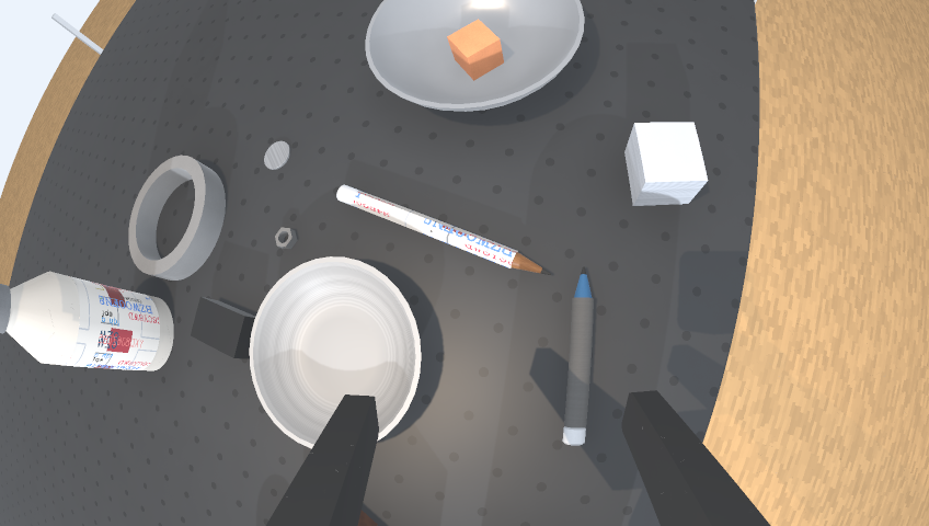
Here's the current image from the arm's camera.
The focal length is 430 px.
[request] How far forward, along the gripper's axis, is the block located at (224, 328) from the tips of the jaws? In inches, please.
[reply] 5.2 in
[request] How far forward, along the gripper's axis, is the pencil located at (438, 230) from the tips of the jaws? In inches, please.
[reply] 5.8 in
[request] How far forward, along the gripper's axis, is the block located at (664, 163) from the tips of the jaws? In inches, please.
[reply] 4.7 in
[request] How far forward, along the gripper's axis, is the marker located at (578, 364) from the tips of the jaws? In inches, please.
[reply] 3.8 in
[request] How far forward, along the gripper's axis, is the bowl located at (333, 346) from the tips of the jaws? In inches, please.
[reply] 5.1 in
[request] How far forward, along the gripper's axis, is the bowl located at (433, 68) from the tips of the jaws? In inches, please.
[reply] 8.5 in
